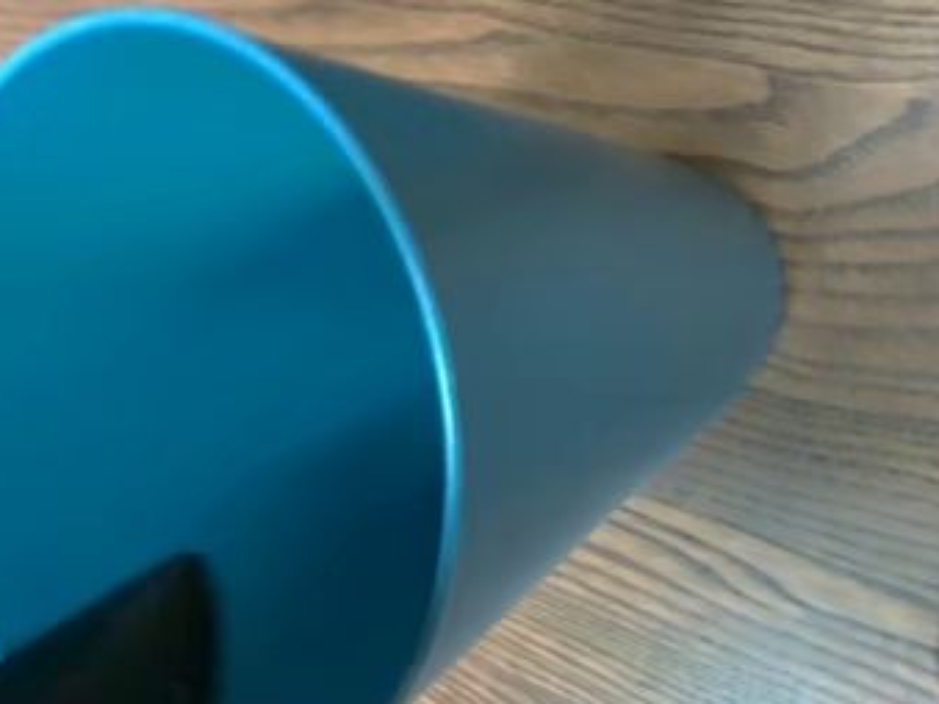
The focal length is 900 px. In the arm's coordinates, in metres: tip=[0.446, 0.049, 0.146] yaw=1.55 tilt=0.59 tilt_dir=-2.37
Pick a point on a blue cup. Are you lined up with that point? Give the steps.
Blue cup: at (328, 320)
Spot straight below the gripper: (838, 385)
Error right in the picture ≈ -0.085 m
Error up in the picture ≈ 0.020 m
Picture right, in the arm's axes = (cos(yaw), sin(yaw)) = (cos(1.55), sin(1.55)) = (0.021, 1.000)
Picture up, in the arm's axes = (-sin(yaw), cos(yaw)) = (-1.000, 0.021)
Move = error right × picture right + error up × picture up = -0.085 × (0.021, 1.000) + 0.020 × (-1.000, 0.021) = (-0.022, -0.085) m
Target = tip + move = (0.446, 0.049) + (-0.022, -0.085) = (0.424, -0.036) m
Length of the move = √((-0.022)² + (-0.085)²) = 0.088 m
Lined up (within 0.02 m)? 0.088 ≥ 0.02, so no
